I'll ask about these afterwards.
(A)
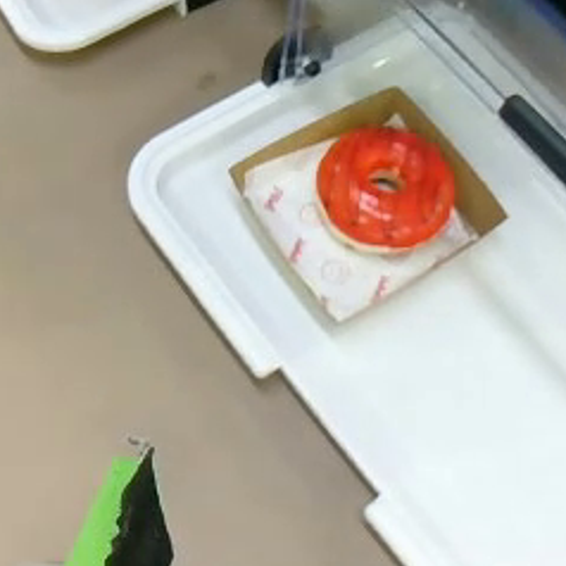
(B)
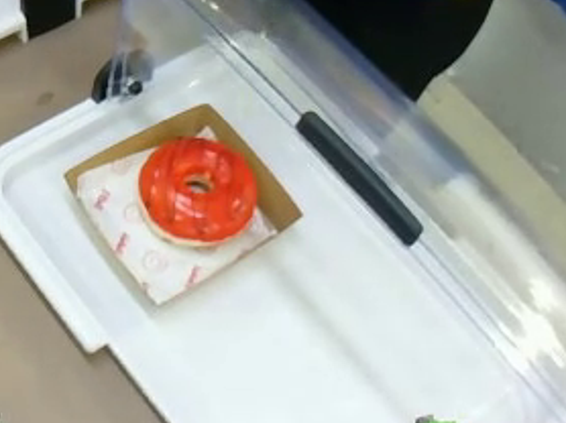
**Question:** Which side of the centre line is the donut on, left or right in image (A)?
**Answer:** right

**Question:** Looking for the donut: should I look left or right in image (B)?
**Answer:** left

